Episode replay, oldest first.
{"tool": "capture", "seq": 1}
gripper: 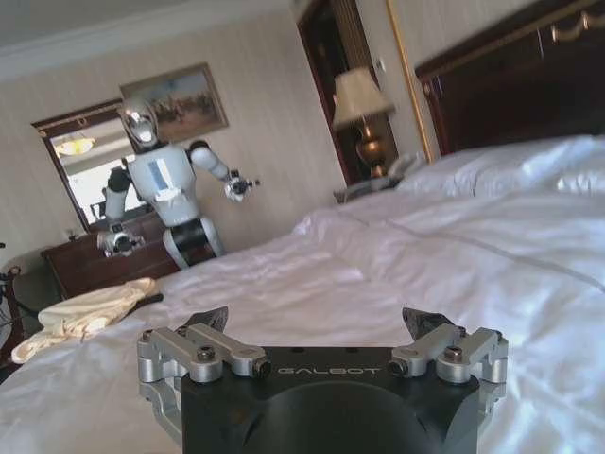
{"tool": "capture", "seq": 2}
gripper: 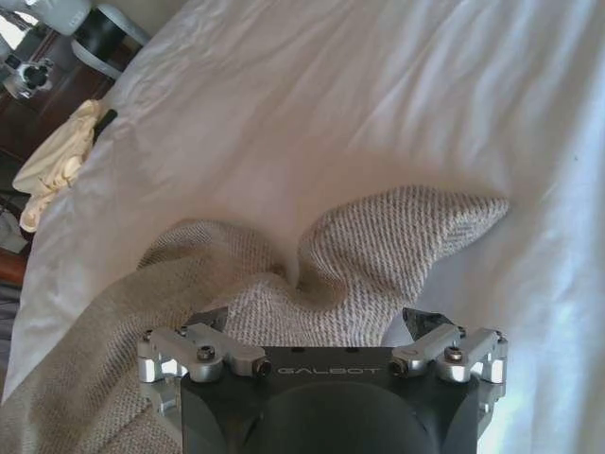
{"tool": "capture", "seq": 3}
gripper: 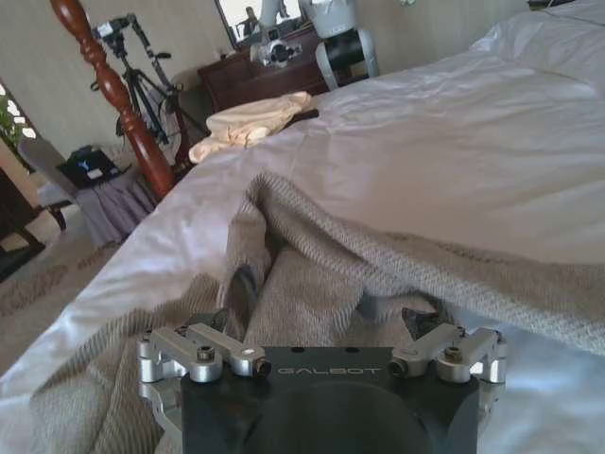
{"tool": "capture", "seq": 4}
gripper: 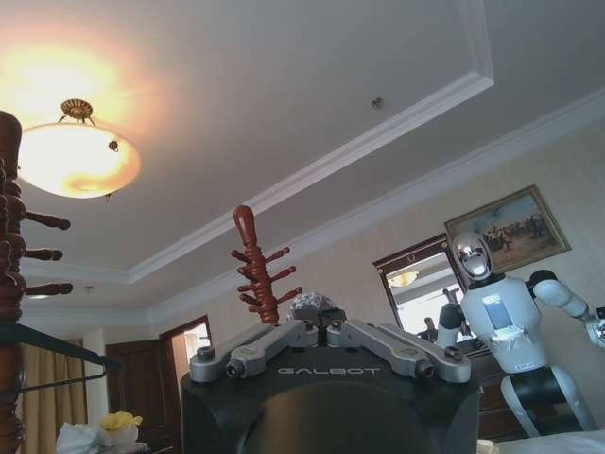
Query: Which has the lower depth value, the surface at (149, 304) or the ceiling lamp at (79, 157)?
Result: The ceiling lamp at (79, 157)
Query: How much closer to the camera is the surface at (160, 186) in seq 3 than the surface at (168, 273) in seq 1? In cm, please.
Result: 178 centimeters
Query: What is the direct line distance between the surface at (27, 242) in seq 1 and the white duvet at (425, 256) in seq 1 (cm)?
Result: 357 centimeters
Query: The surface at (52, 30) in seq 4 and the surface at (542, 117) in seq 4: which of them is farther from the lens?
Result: The surface at (542, 117) in seq 4
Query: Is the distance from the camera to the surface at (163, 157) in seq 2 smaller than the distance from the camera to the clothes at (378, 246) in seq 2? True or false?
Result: False
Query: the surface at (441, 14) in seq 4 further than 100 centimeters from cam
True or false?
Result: True
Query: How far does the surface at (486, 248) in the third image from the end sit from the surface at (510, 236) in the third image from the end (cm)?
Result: 2 centimeters
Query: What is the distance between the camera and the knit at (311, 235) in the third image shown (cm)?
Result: 38 centimeters
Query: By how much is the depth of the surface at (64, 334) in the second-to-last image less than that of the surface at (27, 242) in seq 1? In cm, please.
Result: 262 centimeters
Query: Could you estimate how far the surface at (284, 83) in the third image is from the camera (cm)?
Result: 303 centimeters
